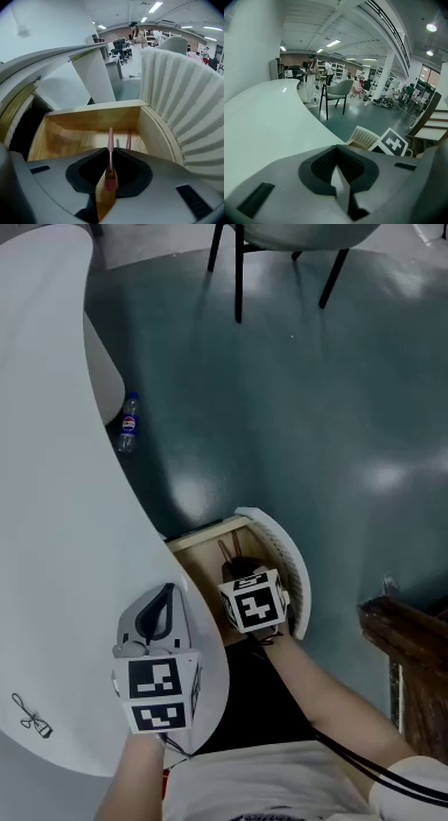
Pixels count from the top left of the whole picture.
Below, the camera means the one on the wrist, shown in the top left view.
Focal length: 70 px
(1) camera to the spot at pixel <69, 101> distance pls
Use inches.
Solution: Approx. 29 inches.
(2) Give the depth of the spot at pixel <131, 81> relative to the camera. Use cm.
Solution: Approx. 130 centimetres.
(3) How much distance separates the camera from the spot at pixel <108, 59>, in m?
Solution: Approx. 1.38 metres.
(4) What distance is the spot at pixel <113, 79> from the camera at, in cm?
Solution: Approx. 143 centimetres.
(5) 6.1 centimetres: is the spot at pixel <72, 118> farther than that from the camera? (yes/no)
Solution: Yes.
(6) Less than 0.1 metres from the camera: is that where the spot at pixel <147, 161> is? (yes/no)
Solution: Yes.
